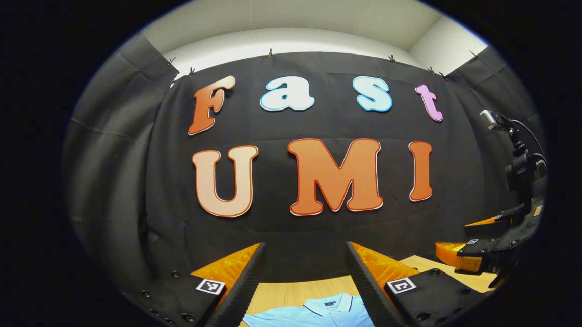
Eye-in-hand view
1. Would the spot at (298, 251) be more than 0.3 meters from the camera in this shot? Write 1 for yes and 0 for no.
1
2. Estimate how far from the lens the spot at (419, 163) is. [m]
Approximately 0.577 meters.
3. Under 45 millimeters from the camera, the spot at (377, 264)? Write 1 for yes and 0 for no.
0
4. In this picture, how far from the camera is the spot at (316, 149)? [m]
Its depth is about 0.622 meters.
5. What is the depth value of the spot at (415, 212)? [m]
About 0.556 meters from the camera.
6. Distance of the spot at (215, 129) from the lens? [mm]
Close to 681 millimeters.
